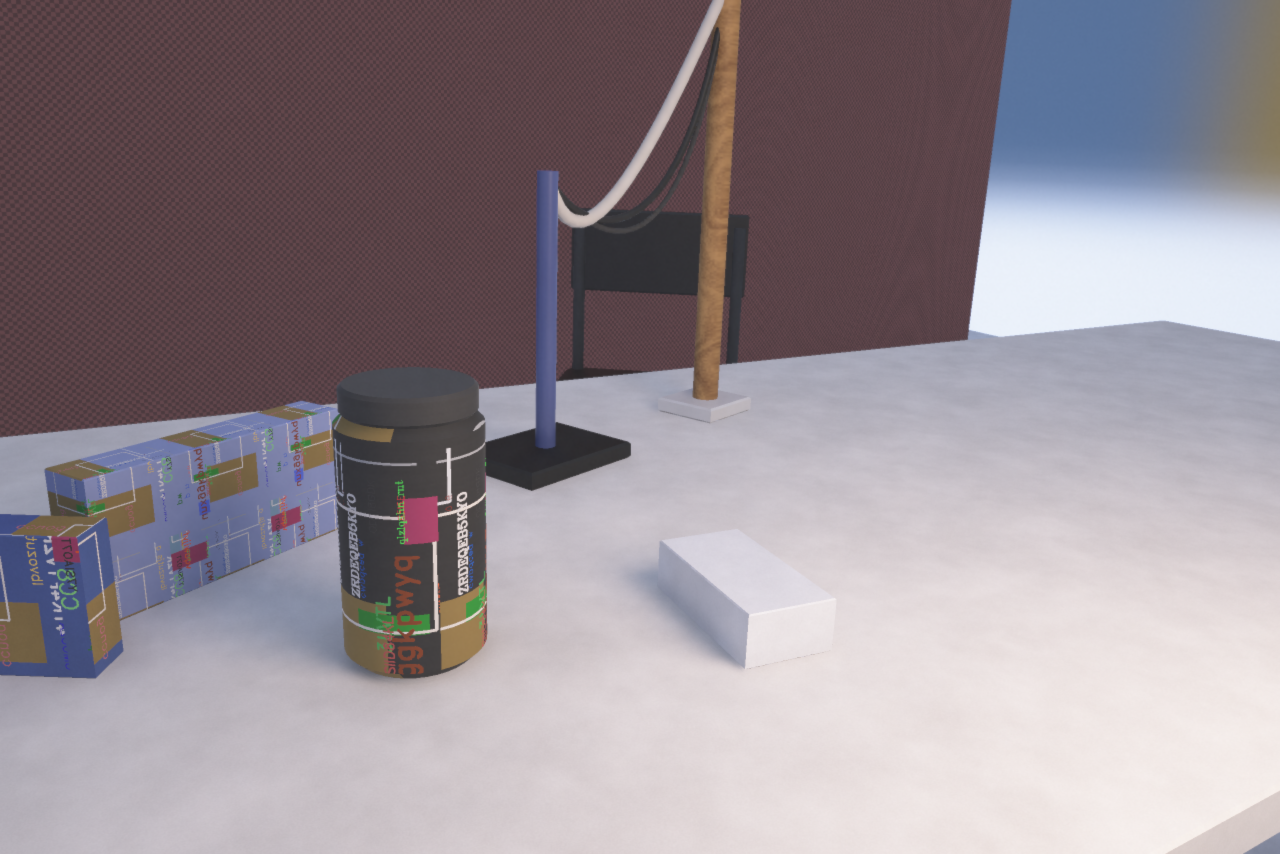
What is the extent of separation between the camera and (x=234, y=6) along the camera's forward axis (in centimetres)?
267.6

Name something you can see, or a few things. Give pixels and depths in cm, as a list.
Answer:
- jar (411, 519): 47.2 cm

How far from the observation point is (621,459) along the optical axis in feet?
2.806

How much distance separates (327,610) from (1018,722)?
37.9 cm

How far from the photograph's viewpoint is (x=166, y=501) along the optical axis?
562 millimetres

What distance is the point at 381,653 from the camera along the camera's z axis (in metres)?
0.493

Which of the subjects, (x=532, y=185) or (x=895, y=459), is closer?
(x=895, y=459)

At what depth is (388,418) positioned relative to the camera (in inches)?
18.14

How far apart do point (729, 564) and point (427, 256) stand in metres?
2.813

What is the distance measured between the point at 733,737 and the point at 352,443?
227 millimetres

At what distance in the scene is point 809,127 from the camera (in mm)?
4175

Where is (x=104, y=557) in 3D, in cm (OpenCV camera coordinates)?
(-26.9, 6.6, 49.5)

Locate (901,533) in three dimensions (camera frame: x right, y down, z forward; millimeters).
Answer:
(190, 77, 715)

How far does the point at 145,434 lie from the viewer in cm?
87.9

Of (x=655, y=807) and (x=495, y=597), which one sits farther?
(x=495, y=597)

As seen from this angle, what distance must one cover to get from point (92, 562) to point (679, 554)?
0.310 metres

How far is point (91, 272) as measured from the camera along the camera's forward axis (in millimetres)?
2613
